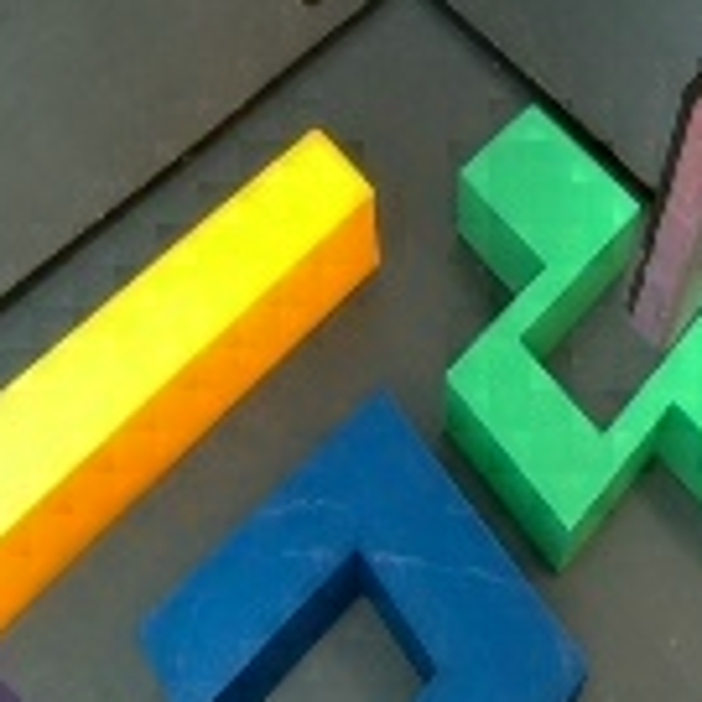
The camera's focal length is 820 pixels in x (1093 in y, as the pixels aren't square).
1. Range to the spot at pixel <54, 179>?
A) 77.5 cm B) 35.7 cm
B
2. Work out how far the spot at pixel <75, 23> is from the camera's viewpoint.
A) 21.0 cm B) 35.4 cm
B
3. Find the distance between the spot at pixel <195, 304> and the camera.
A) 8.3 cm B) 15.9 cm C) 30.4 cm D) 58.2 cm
C
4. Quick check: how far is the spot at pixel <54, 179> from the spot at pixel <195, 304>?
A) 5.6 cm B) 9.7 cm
B
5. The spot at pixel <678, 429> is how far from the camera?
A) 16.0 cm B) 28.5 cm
B
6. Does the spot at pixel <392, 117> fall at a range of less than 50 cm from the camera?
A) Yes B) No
A
